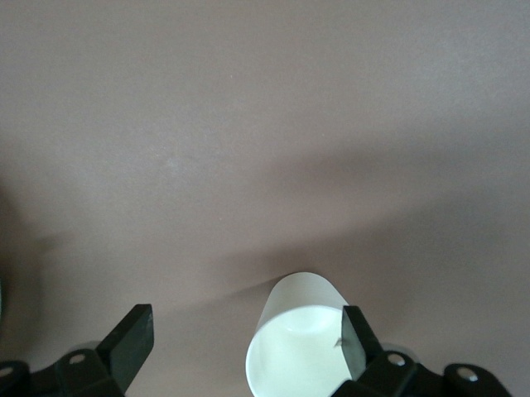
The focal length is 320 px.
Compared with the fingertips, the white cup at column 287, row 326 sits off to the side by 27 millimeters right.
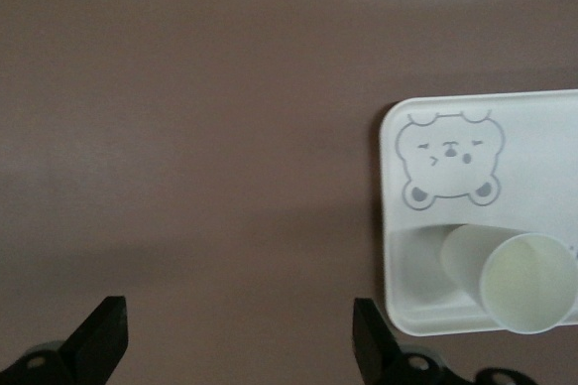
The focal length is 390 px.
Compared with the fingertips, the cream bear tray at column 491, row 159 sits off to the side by 223 millimeters right.
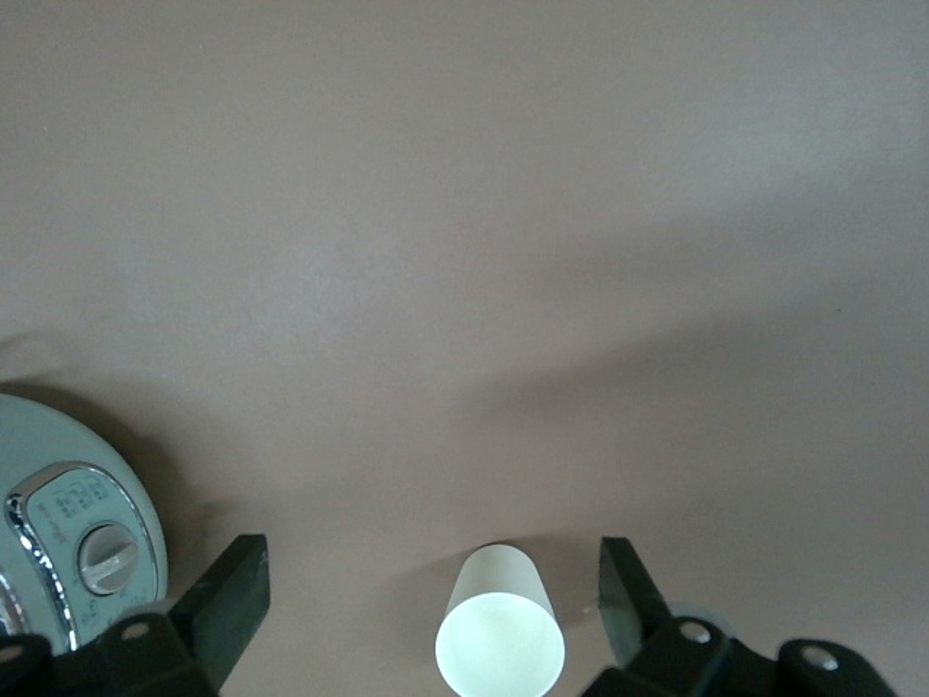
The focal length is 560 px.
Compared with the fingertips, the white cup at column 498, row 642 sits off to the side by 28 millimeters right.
